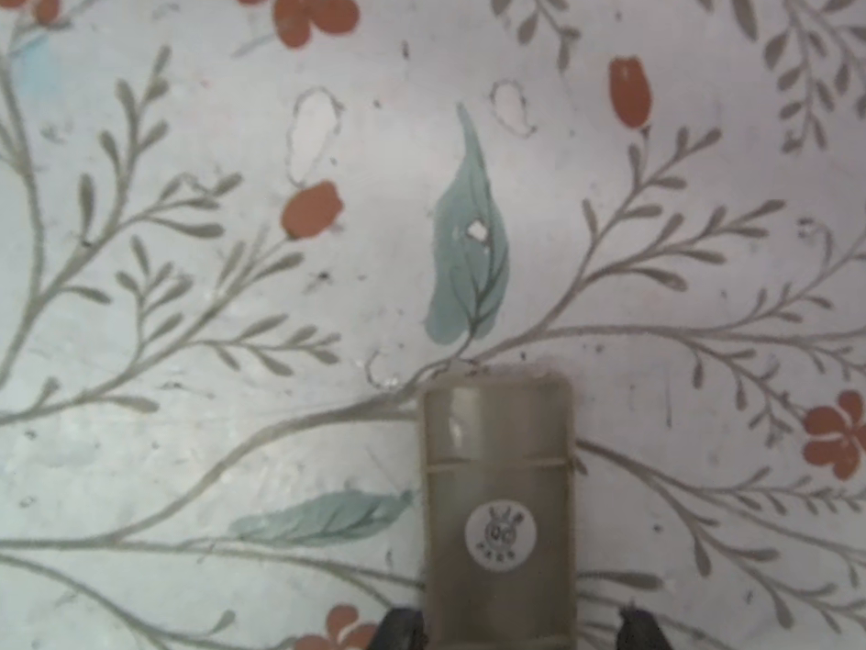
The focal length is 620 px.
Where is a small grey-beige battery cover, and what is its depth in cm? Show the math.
Pixel: (498, 426)
Edge pixels: (427, 578), (574, 574)
Size in the image = sqrt((574 - 427)^2 + (578 - 574)^2) = 147 px
Actual size ≈ 2.3 cm
Distance from the camera = focal length * actual size / size in the image = 620 * 2.3 / 147 = 9.7 cm
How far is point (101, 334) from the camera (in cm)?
9.1
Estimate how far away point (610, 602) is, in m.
0.10
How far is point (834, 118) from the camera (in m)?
0.09
